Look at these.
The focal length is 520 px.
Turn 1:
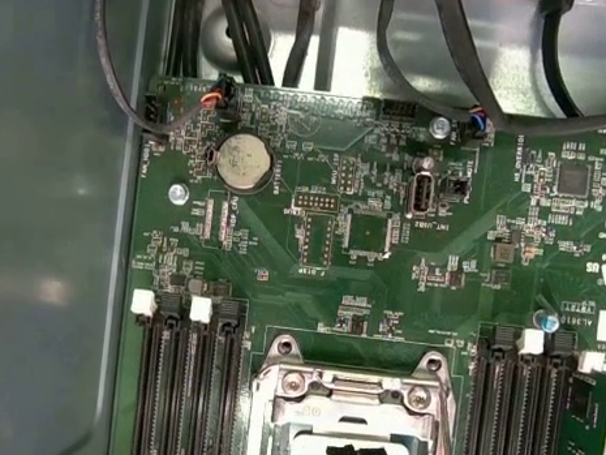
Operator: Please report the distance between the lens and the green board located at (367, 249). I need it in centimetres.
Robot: 19.2
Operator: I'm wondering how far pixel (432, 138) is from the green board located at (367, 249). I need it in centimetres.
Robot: 4.8
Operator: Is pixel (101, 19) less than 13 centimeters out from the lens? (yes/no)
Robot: No
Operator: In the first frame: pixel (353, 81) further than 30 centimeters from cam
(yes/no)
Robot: No
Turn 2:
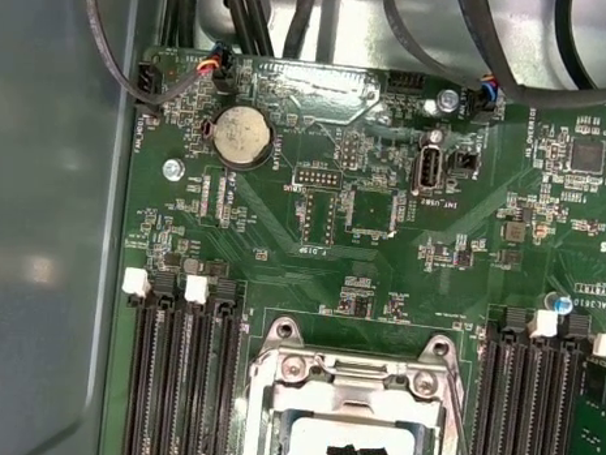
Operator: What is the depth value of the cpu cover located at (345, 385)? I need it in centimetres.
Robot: 17.4
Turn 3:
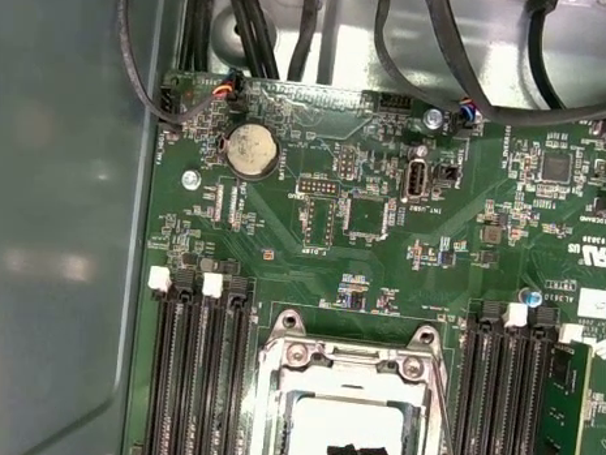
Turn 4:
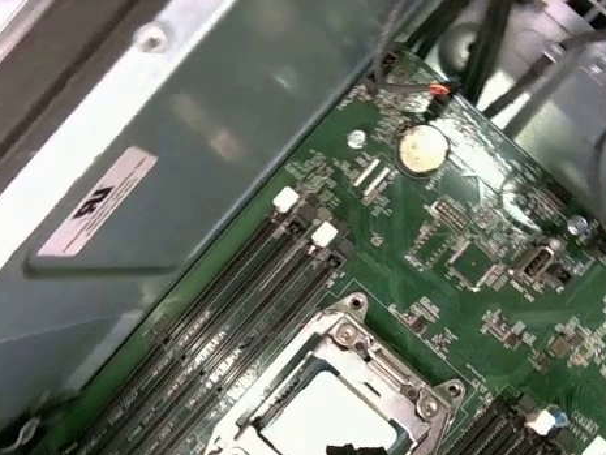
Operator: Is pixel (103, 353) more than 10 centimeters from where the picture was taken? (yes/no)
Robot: Yes
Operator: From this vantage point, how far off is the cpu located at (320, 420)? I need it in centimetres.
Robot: 20.7
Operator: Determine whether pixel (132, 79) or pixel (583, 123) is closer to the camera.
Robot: pixel (132, 79)
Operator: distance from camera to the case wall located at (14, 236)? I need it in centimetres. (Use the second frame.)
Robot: 13.2
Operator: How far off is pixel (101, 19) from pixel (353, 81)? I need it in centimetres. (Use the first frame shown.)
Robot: 9.5
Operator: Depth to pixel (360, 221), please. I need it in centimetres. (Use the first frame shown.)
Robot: 19.3
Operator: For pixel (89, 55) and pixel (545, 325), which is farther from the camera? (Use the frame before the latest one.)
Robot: pixel (545, 325)
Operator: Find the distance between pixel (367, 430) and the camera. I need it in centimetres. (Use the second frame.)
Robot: 17.0
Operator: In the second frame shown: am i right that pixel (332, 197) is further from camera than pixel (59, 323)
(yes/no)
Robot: Yes
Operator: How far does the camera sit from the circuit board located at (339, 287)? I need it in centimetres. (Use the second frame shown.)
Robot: 18.3
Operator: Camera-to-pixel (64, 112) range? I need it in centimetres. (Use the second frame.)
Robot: 15.1
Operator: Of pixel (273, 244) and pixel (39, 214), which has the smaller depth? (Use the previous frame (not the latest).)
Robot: pixel (39, 214)
